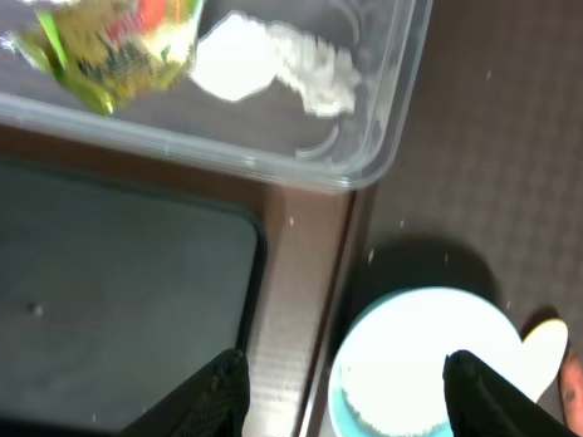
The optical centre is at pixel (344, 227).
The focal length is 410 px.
<question>Using camera axes x right, y down, z forward, what displacement in centimetres would take the gripper's fingertips to the orange-yellow-green wrapper?</question>
<answer>(-11.3, -12.2, 10.1)</answer>
<question>What is the vector from the point where the gripper's fingertips close together to the crumpled white tissue? Camera axes: x right, y down, z forward. Unit: centimetres.</question>
<answer>(-4.1, -12.6, 13.4)</answer>
